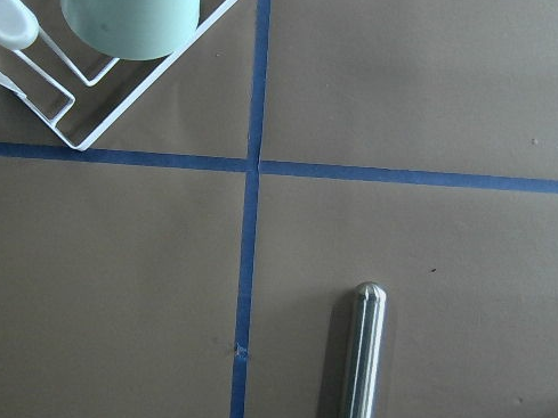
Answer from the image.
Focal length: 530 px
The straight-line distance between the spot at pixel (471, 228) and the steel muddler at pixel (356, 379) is 14 centimeters.
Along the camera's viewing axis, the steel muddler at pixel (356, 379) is 37 centimeters out.
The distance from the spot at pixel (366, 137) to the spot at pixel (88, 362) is 25 centimeters.
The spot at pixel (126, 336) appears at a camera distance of 37 centimeters.
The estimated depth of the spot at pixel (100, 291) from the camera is 37 centimeters.
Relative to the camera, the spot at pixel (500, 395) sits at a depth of 39 centimeters.
